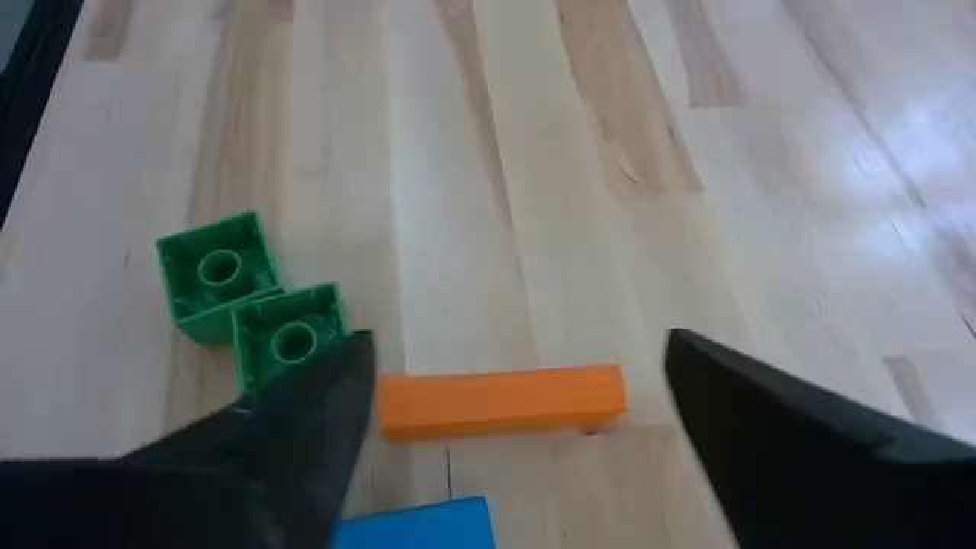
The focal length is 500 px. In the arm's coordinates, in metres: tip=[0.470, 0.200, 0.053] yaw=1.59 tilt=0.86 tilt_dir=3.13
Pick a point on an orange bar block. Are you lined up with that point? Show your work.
Orange bar block: pixel (465, 404)
Spot straight below the gripper: (516, 401)
Gap right in the picture ~ -0.015 m
Gap up in the picture ~ -0.002 m
Picture right, in the arm's axes = (cos(yaw), sin(yaw)) = (cos(1.59), sin(1.59)) = (-0.019, 1.000)
Picture up, in the arm's axes = (-sin(yaw), cos(yaw)) = (-1.000, -0.019)
Move = gap right * picture right + gap up * picture up = -0.015 * (-0.019, 1.000) + (-0.002) * (-1.000, -0.019) = (0.002, -0.015) m
New position = tip + move = (0.470, 0.200) + (0.002, -0.015) = (0.472, 0.185) m
Length of the move = sqrt(0.002**2 + (-0.015)**2) = 0.015 m
Lined up (within 0.02 m)? 0.015 < 0.02, so yes
